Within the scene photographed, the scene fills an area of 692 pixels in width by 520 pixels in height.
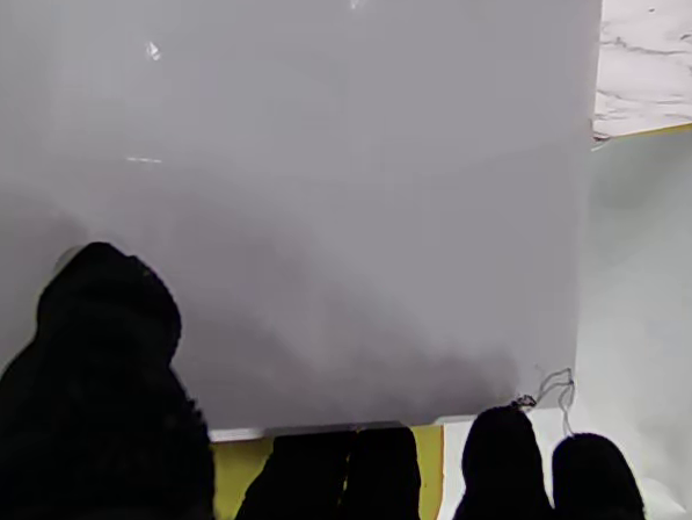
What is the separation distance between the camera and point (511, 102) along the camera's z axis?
16.4cm

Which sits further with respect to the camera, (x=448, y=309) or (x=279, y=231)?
(x=448, y=309)

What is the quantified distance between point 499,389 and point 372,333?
0.143 ft

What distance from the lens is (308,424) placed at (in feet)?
0.447

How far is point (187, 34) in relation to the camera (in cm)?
12.0

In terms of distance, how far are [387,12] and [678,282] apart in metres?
0.667

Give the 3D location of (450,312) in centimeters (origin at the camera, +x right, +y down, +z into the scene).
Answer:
(2.6, 1.3, 15.6)

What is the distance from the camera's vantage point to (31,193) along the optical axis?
0.109m

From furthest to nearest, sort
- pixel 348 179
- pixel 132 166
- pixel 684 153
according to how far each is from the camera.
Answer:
pixel 684 153, pixel 348 179, pixel 132 166

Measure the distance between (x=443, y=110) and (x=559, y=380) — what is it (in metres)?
0.084

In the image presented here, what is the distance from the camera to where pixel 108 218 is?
11.4 centimetres

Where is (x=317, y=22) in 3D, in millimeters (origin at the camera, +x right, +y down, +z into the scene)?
(-6, -50, 133)

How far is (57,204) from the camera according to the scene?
0.364 ft

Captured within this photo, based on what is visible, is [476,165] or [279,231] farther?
[476,165]

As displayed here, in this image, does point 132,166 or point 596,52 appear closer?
point 132,166

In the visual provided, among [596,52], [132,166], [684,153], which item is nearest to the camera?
[132,166]

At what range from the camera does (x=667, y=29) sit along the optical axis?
0.288m

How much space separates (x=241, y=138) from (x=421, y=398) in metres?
0.073

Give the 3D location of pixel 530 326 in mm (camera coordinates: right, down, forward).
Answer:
(50, 18, 171)

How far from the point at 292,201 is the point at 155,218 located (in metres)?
0.028

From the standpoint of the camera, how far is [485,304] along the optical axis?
16.2cm

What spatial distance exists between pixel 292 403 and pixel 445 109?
7.7cm

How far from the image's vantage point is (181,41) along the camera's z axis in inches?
4.70
